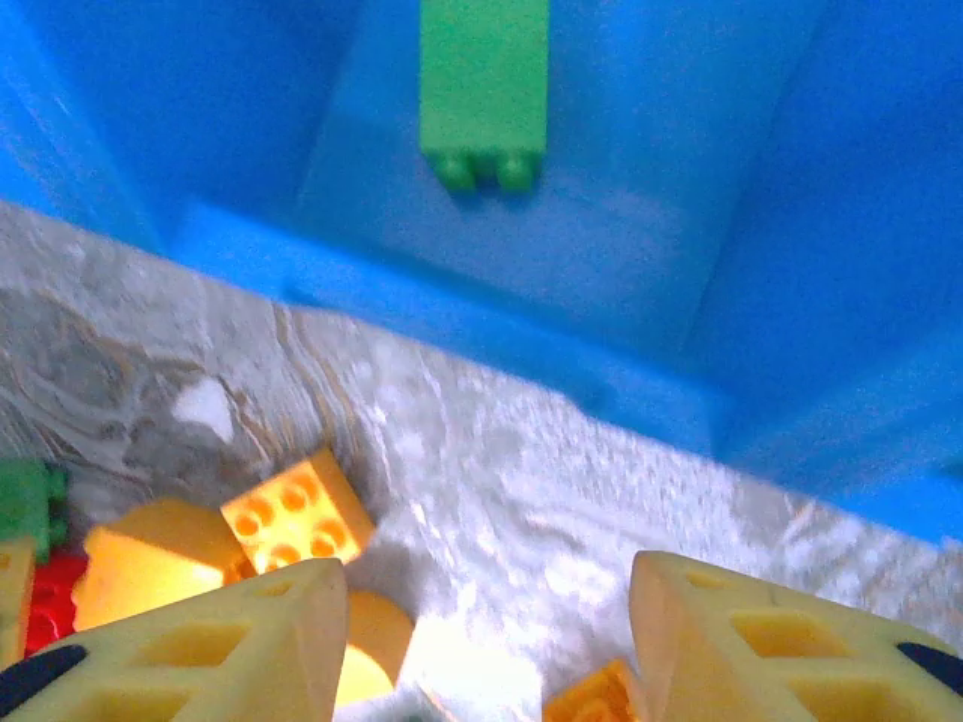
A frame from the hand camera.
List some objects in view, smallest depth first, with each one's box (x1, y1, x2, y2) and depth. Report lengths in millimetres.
green toy block: [420, 0, 549, 191], 142 mm
blue plastic bin: [0, 0, 963, 538], 159 mm
yellow toy block: [72, 498, 254, 632], 163 mm
yellow toy block: [221, 450, 373, 573], 171 mm
yellow toy block: [336, 591, 414, 707], 174 mm
green toy block: [0, 460, 66, 564], 181 mm

